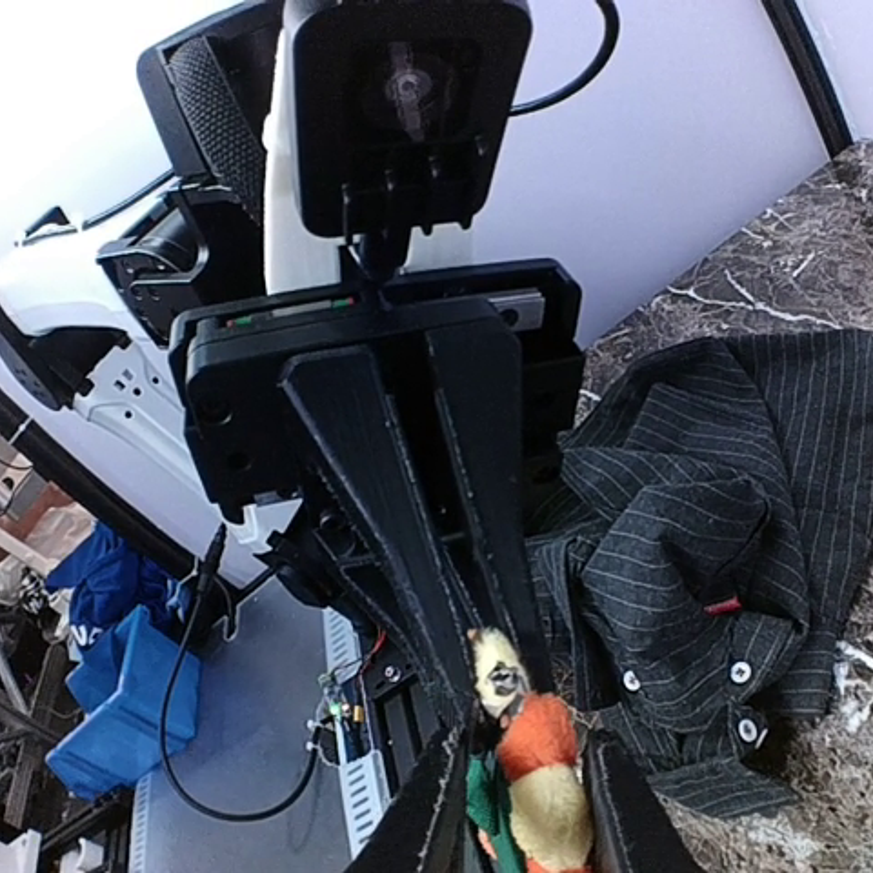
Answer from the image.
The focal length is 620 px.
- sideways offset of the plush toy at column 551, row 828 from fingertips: Right by 0.4 cm
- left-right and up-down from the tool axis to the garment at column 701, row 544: Right by 8.5 cm; down by 8.6 cm
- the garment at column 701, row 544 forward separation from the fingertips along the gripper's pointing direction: 18.1 cm
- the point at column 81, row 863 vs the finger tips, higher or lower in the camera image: Lower
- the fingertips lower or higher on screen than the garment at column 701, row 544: Lower
